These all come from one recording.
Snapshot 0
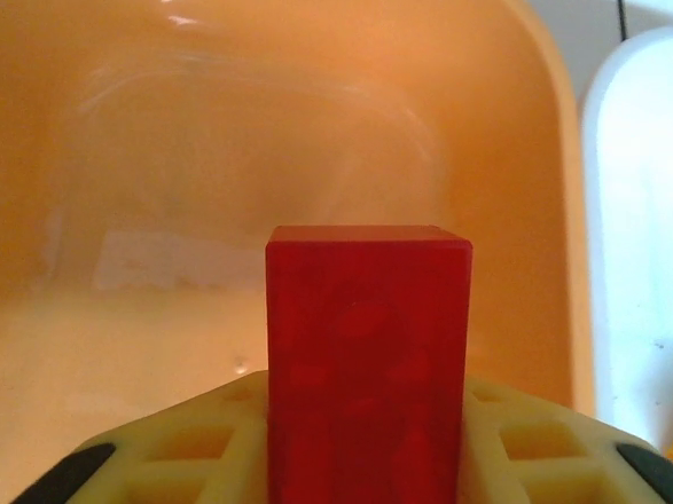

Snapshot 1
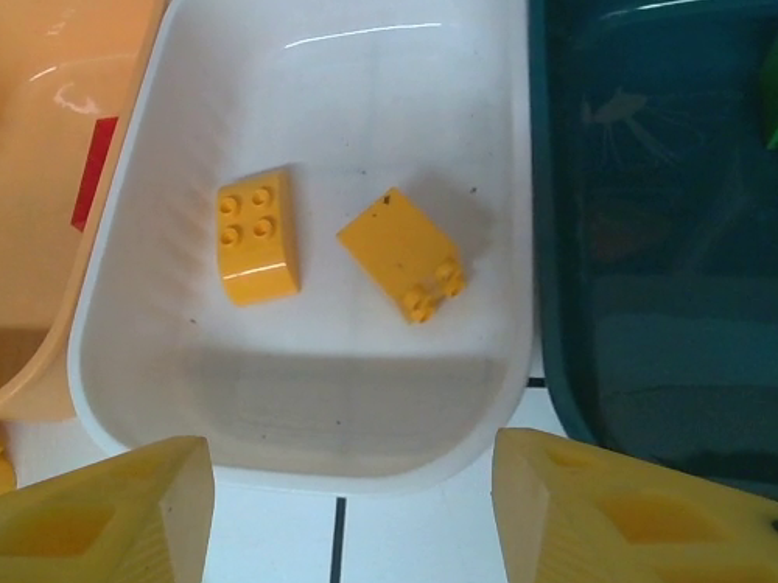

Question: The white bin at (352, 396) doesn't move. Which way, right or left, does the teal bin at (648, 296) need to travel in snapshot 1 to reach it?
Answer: Left.

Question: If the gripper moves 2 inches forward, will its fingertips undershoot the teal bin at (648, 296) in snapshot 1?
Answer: Yes.

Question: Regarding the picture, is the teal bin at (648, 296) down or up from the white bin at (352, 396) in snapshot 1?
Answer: Up.

